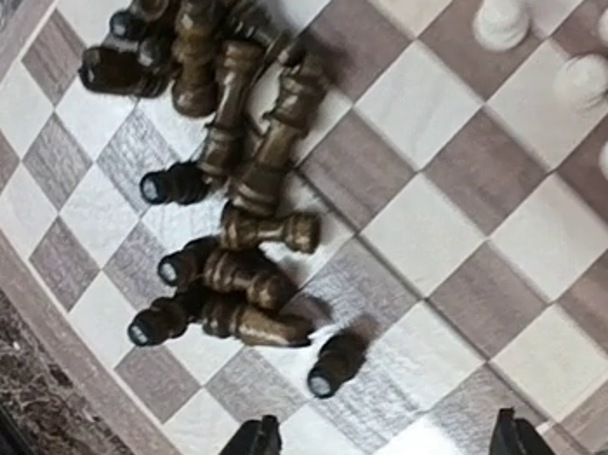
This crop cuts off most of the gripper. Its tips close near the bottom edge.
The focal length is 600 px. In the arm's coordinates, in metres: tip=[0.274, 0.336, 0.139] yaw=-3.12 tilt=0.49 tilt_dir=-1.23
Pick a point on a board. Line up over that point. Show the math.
Board: at (509, 278)
Going straight down, the gripper lands at: (436, 308)
Offset right in the picture ≈ 0.024 m
Offset up in the picture ≈ 0.010 m
Picture right, in the arm's axes = (cos(yaw), sin(yaw)) = (cos(-3.12), sin(-3.12)) = (-1.000, -0.022)
Picture up, in the arm's axes = (-sin(yaw), cos(yaw)) = (0.022, -1.000)
Move = offset right * picture right + offset up * picture up = 0.024 * (-1.000, -0.022) + 0.010 * (0.022, -1.000) = (-0.024, -0.011) m
New position = tip + move = (0.274, 0.336) + (-0.024, -0.011) = (0.250, 0.325) m
Length of the move = sqrt((-0.024)^2 + (-0.011)^2) = 0.026 m
Lined up to begin with (within 0.02 m)? 0.026 >= 0.02, so no
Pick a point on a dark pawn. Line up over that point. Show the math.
Dark pawn: at (343, 353)
Going straight down, the gripper lands at: (436, 308)
Offset right in the picture ≈ -0.030 m
Offset up in the picture ≈ -0.014 m
Picture right, in the arm's axes = (cos(yaw), sin(yaw)) = (cos(-3.12), sin(-3.12)) = (-1.000, -0.022)
Picture up, in the arm's axes = (-sin(yaw), cos(yaw)) = (0.022, -1.000)
Move = offset right * picture right + offset up * picture up = -0.030 * (-1.000, -0.022) + (-0.014) * (0.022, -1.000) = (0.030, 0.015) m
New position = tip + move = (0.274, 0.336) + (0.030, 0.015) = (0.304, 0.351) m
Length of the move = sqrt(0.030^2 + 0.015^2) = 0.034 m
Lined up to begin with (within 0.02 m)? 0.034 >= 0.02, so no
